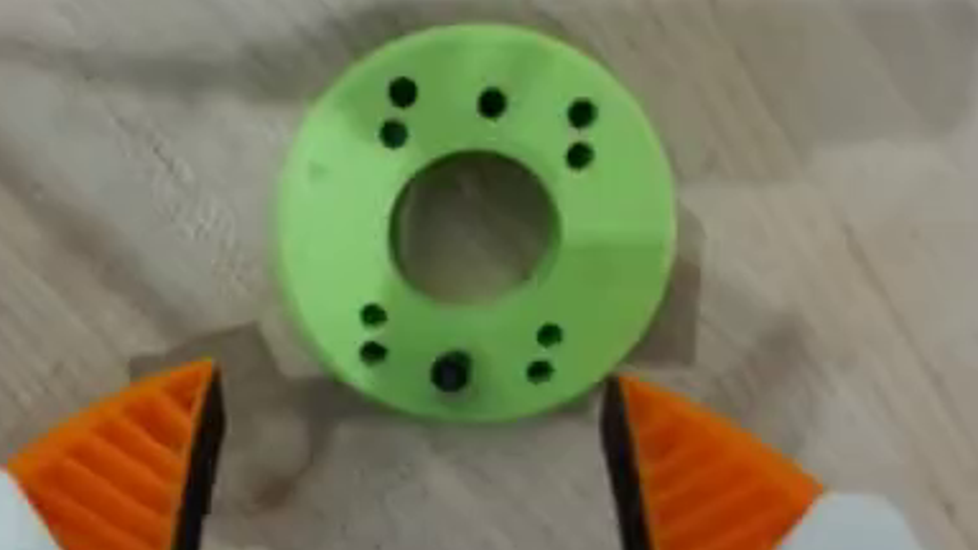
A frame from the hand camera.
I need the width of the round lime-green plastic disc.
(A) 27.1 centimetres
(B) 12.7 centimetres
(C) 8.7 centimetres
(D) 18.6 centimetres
C
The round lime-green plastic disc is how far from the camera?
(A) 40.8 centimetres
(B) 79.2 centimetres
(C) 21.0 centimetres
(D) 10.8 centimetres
C
